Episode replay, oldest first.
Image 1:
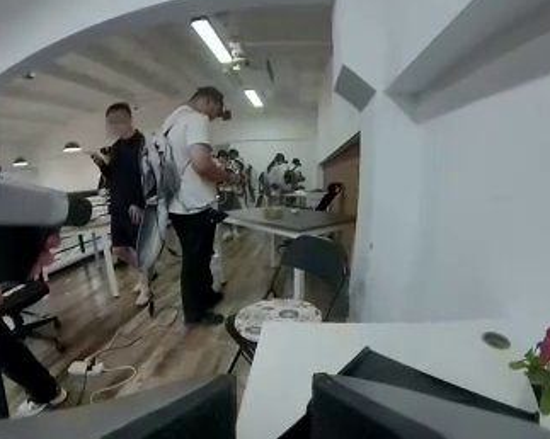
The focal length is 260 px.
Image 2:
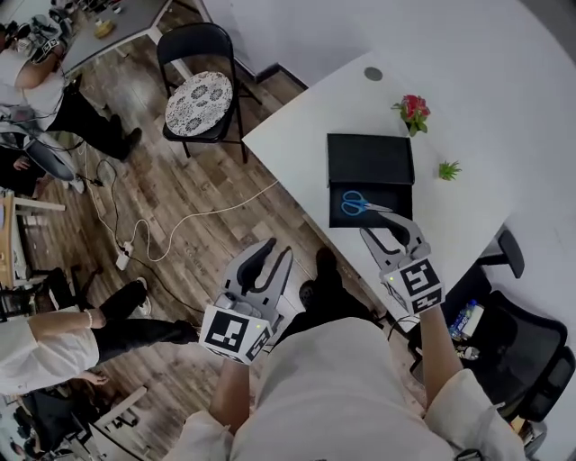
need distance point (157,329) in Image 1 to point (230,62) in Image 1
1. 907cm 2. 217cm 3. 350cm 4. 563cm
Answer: 3.
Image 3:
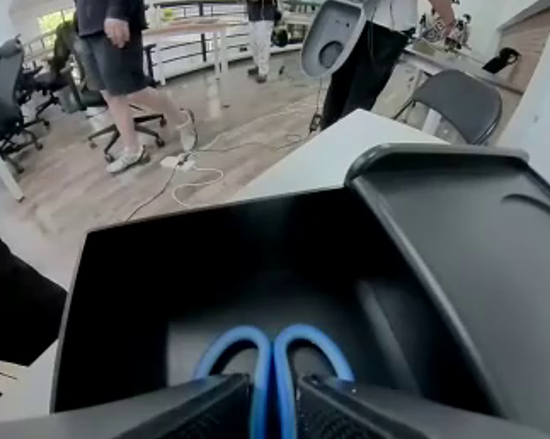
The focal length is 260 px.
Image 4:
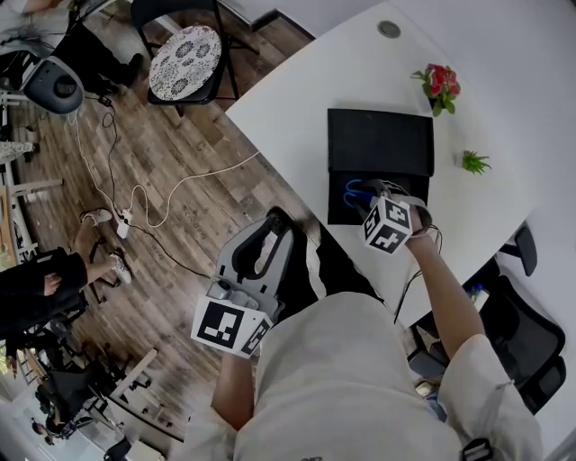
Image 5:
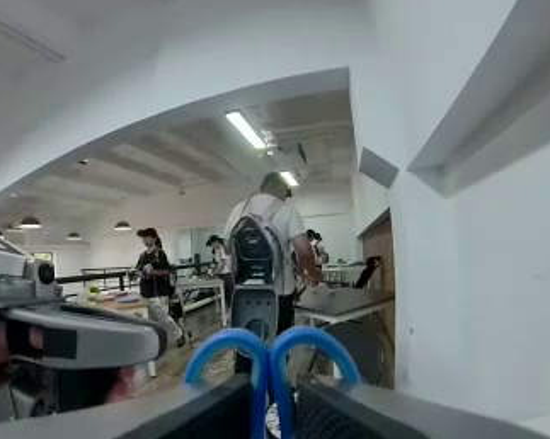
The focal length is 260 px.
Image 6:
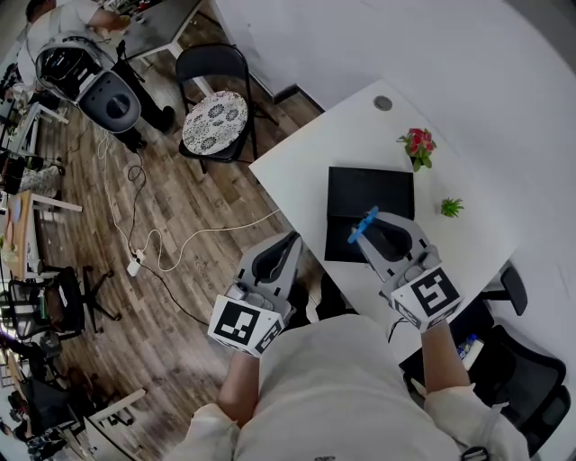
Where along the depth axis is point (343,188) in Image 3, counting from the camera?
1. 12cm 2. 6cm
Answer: 1.
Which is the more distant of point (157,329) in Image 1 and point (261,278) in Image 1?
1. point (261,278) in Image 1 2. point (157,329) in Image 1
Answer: 1.
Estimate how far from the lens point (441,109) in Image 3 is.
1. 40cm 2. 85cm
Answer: 2.
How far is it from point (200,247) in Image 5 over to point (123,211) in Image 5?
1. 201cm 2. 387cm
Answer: 1.
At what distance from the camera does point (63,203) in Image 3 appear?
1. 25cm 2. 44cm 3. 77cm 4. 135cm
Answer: 4.
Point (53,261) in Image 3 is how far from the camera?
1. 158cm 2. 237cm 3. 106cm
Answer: 3.
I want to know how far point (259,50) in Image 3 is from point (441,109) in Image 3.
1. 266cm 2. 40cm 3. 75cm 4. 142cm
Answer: 1.
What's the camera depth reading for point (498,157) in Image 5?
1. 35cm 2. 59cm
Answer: 2.
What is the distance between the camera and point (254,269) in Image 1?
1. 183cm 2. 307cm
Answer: 2.
